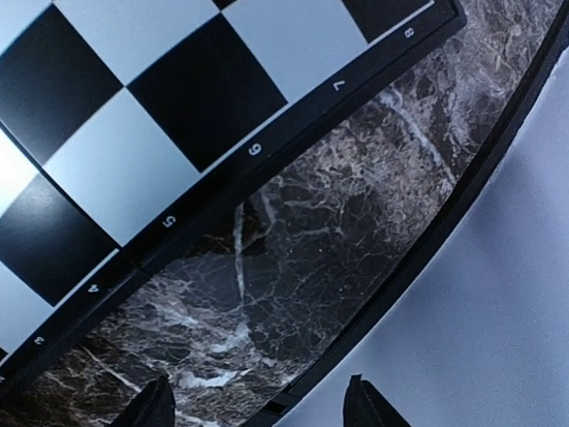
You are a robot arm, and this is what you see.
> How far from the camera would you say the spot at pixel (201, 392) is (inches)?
5.6 in.
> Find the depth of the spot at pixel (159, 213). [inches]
3.7 in.
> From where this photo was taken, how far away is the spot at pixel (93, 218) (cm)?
8.8 cm.
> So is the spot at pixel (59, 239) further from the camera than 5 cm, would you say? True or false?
True.
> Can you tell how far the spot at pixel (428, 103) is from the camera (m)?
0.127 m.
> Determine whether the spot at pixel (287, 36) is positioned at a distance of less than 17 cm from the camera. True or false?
True.
